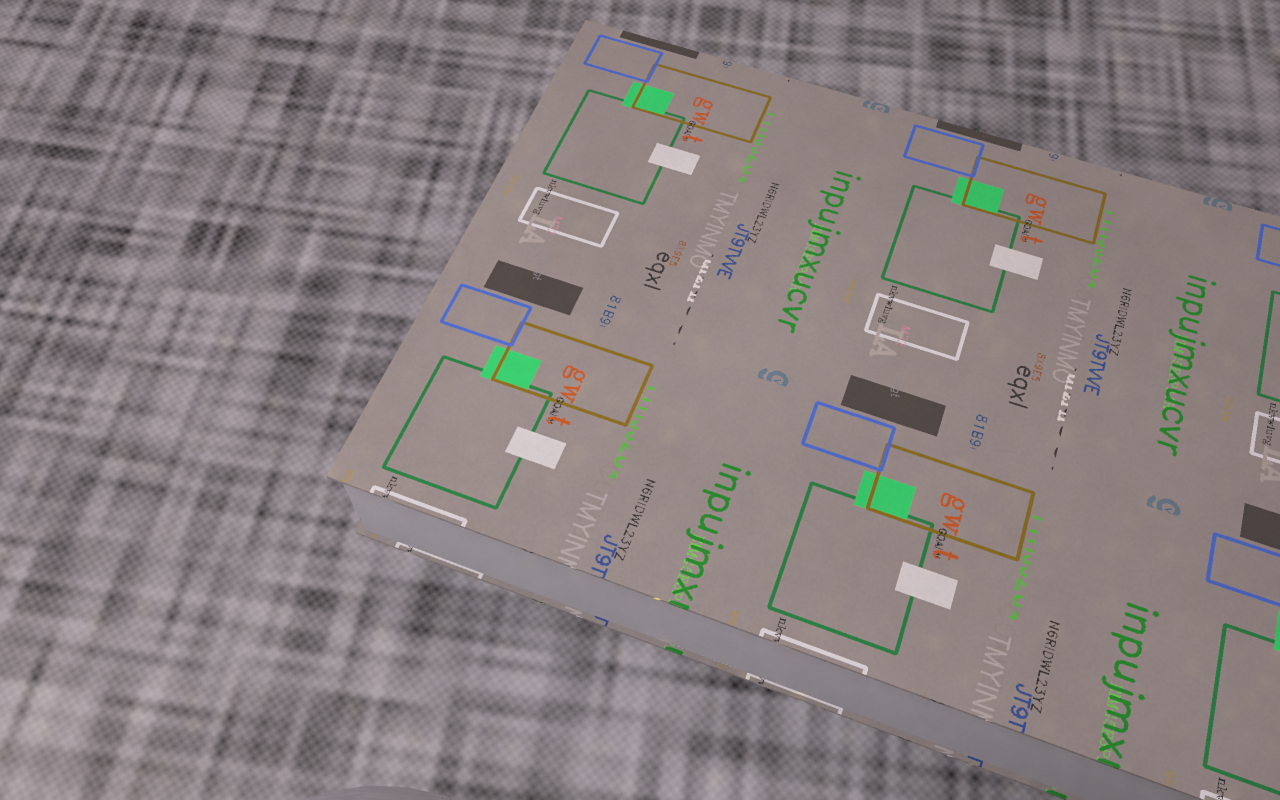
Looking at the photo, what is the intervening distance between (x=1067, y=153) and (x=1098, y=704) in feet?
0.597

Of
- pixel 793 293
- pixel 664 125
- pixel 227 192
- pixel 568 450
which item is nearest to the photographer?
pixel 568 450

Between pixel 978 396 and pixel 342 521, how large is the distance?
0.519ft

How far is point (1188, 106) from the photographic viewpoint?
0.364m

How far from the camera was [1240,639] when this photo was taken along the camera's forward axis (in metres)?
0.246

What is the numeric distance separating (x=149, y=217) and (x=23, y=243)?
0.035 m

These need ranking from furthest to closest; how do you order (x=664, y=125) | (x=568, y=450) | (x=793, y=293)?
1. (x=664, y=125)
2. (x=793, y=293)
3. (x=568, y=450)

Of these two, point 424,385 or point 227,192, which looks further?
point 227,192

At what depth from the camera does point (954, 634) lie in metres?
0.246

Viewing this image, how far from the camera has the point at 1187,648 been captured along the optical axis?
24.5 cm

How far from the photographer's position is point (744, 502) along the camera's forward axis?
0.260 metres

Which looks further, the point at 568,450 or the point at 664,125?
the point at 664,125

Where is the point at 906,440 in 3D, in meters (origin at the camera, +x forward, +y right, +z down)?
(0.268, 0.061, 0.009)

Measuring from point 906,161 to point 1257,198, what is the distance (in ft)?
0.389

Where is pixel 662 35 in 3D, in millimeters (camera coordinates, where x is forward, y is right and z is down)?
(377, 7, -117)

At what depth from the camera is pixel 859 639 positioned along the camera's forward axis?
0.805 ft

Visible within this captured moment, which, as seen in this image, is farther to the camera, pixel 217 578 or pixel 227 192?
pixel 227 192

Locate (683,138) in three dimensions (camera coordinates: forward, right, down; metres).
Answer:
(0.312, 0.012, -0.070)

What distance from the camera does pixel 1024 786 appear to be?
0.865 ft

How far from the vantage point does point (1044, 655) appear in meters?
0.244

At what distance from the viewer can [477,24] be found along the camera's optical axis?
37.8cm

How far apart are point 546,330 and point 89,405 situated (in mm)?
127

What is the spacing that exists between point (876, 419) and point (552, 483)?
0.076 m
